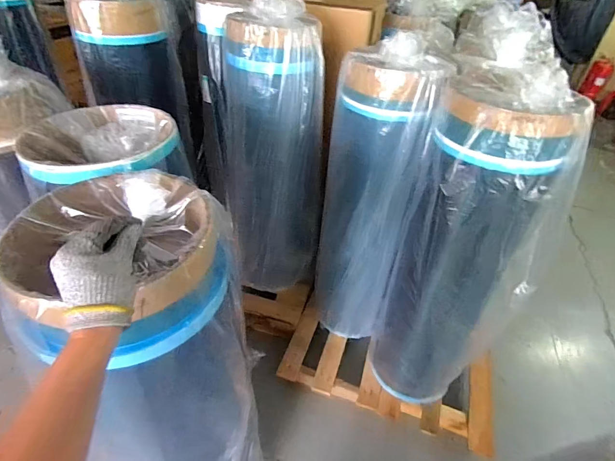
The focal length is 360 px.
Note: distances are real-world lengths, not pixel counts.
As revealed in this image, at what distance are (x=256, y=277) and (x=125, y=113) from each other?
3.004 ft

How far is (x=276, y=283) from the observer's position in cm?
165.9

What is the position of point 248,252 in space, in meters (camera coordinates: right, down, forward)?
(-0.265, 0.100, 1.602)

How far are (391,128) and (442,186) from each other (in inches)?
10.38

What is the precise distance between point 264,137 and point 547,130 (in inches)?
33.14

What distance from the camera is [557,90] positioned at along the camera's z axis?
30.57 inches

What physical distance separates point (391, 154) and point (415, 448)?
107.8cm

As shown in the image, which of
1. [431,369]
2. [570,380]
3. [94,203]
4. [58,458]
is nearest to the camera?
[58,458]

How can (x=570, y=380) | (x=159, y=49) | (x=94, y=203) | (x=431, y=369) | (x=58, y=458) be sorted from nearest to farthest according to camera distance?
(x=58, y=458) < (x=94, y=203) < (x=431, y=369) < (x=159, y=49) < (x=570, y=380)

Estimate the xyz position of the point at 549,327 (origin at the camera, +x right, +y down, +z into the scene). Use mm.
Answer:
(1196, 479, 1780)

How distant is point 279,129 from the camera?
1.242 metres

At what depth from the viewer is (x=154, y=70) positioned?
142.3 centimetres

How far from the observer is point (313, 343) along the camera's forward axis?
1584mm

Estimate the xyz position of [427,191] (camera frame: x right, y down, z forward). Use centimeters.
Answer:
(31.3, -10.3, 94.3)

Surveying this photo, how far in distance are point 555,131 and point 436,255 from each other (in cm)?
38.6

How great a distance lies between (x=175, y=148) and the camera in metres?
0.826

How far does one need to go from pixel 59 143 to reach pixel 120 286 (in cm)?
62.2

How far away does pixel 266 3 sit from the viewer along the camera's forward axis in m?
1.085

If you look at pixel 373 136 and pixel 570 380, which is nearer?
pixel 373 136

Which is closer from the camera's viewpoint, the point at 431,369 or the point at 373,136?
the point at 373,136

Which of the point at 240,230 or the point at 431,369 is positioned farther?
the point at 240,230

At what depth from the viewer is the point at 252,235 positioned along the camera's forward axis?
5.109ft

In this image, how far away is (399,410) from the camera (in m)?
1.385
